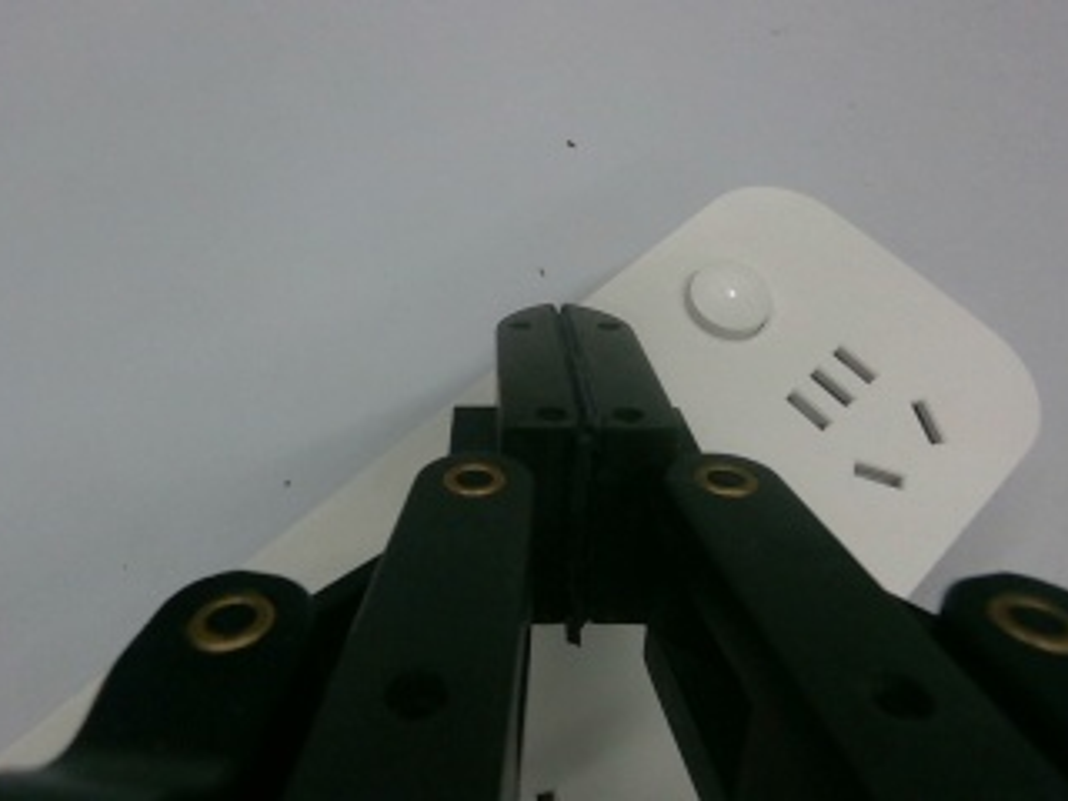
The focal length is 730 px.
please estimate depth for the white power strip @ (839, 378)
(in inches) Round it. approximately 5 inches
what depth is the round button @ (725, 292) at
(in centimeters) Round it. approximately 12 centimeters
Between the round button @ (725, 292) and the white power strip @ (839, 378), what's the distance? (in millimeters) approximately 23 millimeters
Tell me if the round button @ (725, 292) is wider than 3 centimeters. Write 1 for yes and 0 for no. 0
